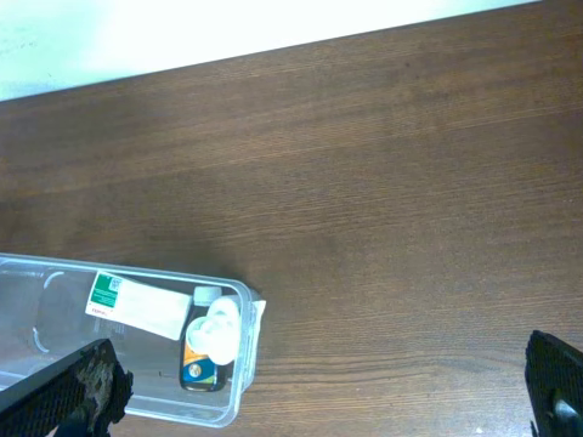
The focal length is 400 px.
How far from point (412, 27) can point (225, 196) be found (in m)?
0.322

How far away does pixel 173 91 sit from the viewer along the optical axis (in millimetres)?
540

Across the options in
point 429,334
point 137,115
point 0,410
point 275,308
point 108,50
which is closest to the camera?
point 0,410

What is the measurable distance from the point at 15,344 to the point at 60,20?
0.399 meters

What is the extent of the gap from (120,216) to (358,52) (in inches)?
14.74

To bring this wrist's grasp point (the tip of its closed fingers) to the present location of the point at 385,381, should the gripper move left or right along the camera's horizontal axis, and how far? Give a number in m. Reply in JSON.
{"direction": "right", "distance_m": 0.100}

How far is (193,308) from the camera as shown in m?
0.454

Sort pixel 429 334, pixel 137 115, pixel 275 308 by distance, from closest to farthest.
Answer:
1. pixel 429 334
2. pixel 275 308
3. pixel 137 115

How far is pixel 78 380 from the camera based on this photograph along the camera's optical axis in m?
0.076

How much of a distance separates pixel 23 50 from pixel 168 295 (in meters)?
0.350

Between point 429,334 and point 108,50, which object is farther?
point 108,50

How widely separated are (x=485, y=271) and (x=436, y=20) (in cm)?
32.0

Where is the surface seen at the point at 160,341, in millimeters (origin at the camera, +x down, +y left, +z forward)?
(148, 156, 479)

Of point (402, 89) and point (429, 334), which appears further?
point (402, 89)

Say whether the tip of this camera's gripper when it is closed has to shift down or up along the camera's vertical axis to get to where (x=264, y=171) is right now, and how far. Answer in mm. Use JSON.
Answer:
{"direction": "up", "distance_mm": 93}

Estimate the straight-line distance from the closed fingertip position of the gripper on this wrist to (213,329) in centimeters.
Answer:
29.1

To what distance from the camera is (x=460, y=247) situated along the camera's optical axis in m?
0.439

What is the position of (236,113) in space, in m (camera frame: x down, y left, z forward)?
(-0.137, 0.072, 0.517)

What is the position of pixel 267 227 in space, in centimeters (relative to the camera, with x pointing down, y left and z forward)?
(1.1, 2.8, 48.2)

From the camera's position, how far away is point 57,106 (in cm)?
56.8

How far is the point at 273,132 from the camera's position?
19.81 inches

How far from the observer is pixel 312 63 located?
512 millimetres

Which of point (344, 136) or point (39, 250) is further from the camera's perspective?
point (39, 250)

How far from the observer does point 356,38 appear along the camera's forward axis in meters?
0.508

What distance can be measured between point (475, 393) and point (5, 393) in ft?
1.476

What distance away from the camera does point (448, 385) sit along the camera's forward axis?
416 millimetres

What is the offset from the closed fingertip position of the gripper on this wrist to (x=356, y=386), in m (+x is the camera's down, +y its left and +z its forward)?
(0.152, -0.069, 0.338)
